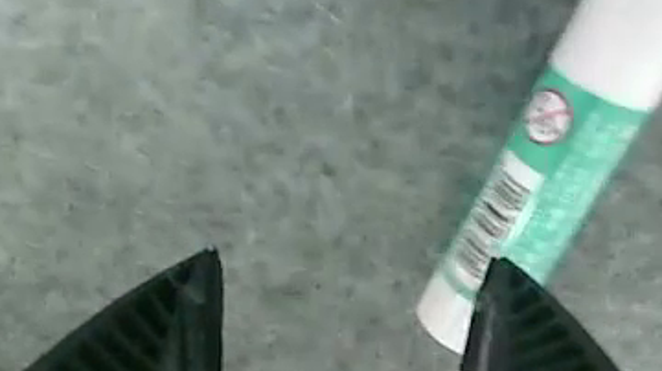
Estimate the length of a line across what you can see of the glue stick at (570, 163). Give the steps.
Real size: about 1.9 cm
Edge pixels: (511, 132), (605, 182)
Size in pixels = sqrt((605 - 511)^2 + (182 - 132)^2) = 106 px
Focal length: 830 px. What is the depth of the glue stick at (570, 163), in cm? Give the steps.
Distance from the camera = focal length * real size / size in pixels = 830 * 1.9 / 106 = 14.9 cm
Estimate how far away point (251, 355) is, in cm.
19.5
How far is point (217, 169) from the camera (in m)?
0.173
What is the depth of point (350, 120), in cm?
16.7
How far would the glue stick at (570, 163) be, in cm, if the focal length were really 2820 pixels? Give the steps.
Distance from the camera = focal length * real size / size in pixels = 2820 * 1.9 / 106 = 50.5 cm
